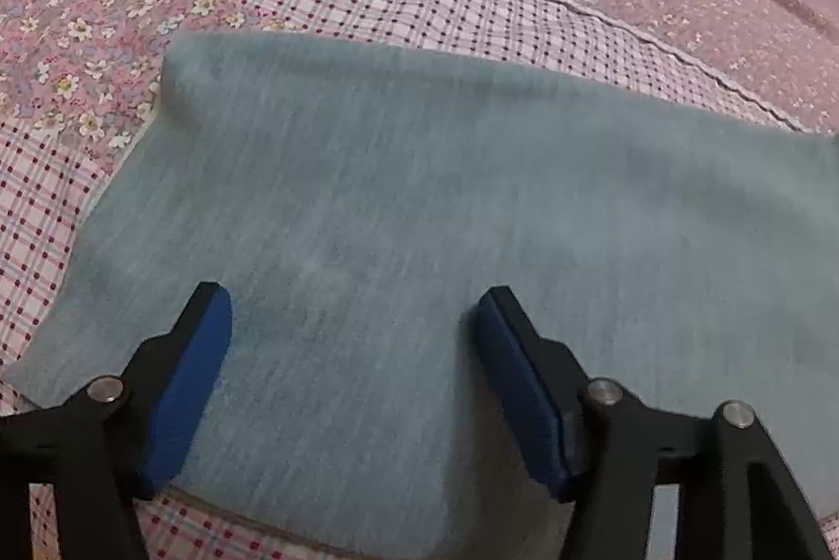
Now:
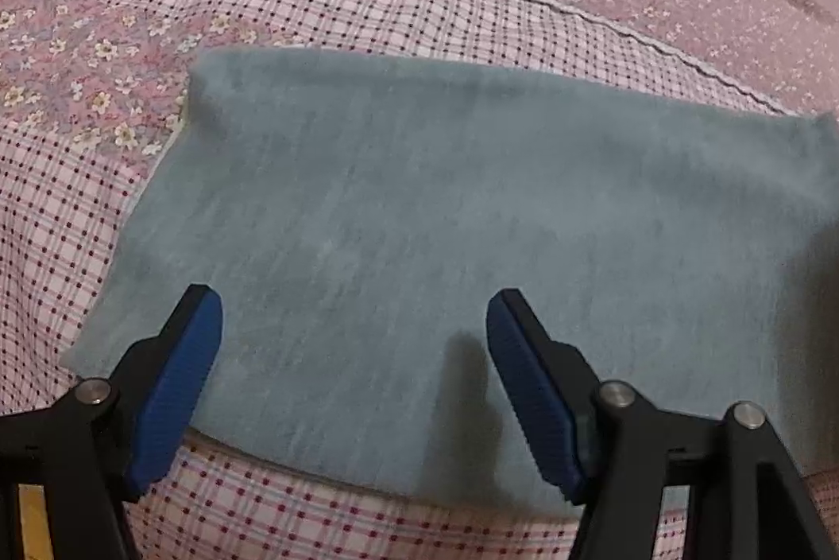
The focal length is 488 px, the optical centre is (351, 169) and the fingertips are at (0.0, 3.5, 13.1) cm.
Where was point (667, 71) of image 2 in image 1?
[689, 82]
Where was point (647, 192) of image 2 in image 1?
[674, 208]
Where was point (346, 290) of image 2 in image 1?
[330, 317]
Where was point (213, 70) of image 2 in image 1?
[190, 55]
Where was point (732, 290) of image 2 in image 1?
[760, 317]
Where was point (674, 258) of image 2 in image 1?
[702, 281]
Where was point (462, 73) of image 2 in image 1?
[472, 69]
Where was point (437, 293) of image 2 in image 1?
[437, 326]
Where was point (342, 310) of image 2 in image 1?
[324, 341]
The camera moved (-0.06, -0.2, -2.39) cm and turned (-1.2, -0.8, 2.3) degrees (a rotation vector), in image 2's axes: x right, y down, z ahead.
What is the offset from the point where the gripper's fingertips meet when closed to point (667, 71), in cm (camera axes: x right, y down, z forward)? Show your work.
In image 1: (689, 82)
Lens distortion: too large to triangulate
Estimated depth ≈ 22.5 cm
Right of the camera ≈ 17.5 cm
Down from the camera ≈ -5.4 cm
Offset = (right, down, depth) - fingertips = (17.5, -5.4, 22.5) - (0.0, 3.5, 13.1) = (17.5, -8.9, 9.4) cm
If I closed now, would that point be between the fingertips? no
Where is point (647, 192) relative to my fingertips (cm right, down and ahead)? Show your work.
In image 1: (674, 208)
Lens distortion: too large to triangulate
Estimated depth ≈ 17.2 cm
Right of the camera ≈ 12.0 cm
Down from the camera ≈ 0.9 cm
Offset = (right, down, depth) - fingertips = (12.0, 0.9, 17.2) - (0.0, 3.5, 13.1) = (12.0, -2.6, 4.1) cm
If I closed now, would that point be between the fingertips? no
